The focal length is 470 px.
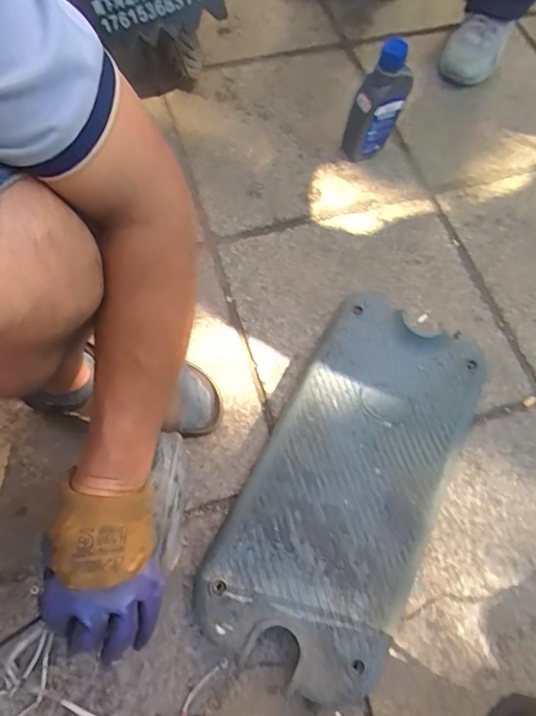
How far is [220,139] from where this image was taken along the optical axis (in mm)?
875

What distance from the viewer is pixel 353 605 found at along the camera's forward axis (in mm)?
560

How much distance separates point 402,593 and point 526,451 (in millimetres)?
283

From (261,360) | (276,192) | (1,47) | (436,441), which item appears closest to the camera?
(1,47)

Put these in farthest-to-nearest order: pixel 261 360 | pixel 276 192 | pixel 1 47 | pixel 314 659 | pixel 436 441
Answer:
pixel 276 192, pixel 261 360, pixel 436 441, pixel 314 659, pixel 1 47

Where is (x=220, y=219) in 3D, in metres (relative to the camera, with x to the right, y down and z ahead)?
(-0.080, -0.235, 0.803)

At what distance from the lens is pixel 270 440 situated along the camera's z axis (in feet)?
2.06

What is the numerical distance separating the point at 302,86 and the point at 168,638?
93.7 centimetres

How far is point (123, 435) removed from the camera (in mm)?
377

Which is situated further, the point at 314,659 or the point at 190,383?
the point at 190,383

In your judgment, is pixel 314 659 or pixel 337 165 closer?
pixel 314 659

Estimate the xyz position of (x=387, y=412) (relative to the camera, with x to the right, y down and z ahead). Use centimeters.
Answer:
(16.7, 7.6, 65.7)

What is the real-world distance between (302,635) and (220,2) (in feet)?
2.65

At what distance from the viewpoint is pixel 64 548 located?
367 mm

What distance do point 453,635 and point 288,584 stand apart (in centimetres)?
22.3

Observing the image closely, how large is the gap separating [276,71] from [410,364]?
66.1 cm

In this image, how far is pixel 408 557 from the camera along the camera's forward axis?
580 millimetres

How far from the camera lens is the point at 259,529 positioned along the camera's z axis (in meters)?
0.58

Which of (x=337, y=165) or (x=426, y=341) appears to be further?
(x=337, y=165)

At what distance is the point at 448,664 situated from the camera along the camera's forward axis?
0.57m

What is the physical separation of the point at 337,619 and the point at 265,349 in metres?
0.37

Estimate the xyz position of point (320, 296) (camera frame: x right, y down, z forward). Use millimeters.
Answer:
(84, -98, 756)

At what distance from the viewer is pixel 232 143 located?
0.88 meters
